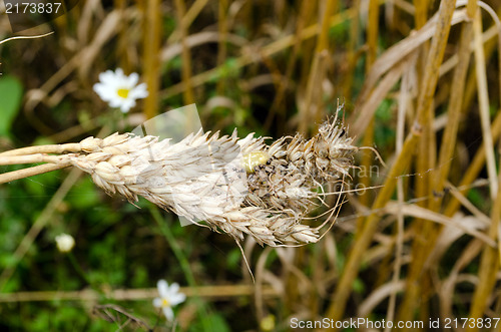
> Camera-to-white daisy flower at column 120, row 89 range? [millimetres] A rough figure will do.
roughly 308 mm
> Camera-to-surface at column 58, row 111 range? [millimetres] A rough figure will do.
roughly 379 mm
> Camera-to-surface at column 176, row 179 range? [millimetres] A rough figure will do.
roughly 156 mm
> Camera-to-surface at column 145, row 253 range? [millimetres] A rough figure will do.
roughly 334 mm
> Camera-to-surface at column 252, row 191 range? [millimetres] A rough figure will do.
roughly 162 mm
